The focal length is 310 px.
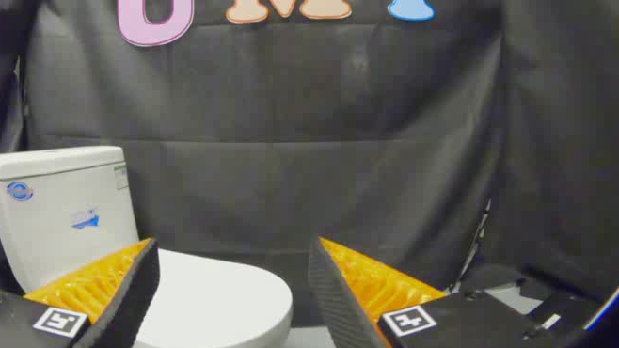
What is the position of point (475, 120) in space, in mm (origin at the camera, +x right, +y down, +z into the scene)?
(537, -162, 868)

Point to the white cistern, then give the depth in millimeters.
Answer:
(61, 212), 452 millimeters

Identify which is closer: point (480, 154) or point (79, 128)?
point (79, 128)

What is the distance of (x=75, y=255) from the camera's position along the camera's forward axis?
1.552ft

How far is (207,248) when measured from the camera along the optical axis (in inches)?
34.59

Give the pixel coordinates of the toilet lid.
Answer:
[222,306]

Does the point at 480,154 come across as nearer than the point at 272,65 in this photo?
No

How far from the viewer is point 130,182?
809 mm

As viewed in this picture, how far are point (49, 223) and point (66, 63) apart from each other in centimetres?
63.0

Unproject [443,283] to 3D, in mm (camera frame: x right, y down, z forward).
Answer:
(524, 486, 1023)

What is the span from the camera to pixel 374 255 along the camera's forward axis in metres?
0.936

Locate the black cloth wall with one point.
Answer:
[273,132]

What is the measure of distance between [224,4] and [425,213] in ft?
3.002

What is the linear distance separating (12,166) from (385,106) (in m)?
0.895

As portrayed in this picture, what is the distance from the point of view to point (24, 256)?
14.57 inches

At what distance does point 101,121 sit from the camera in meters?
0.752

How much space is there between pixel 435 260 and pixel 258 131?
0.775 meters

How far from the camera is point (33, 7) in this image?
0.559m

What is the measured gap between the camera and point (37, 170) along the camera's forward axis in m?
0.401
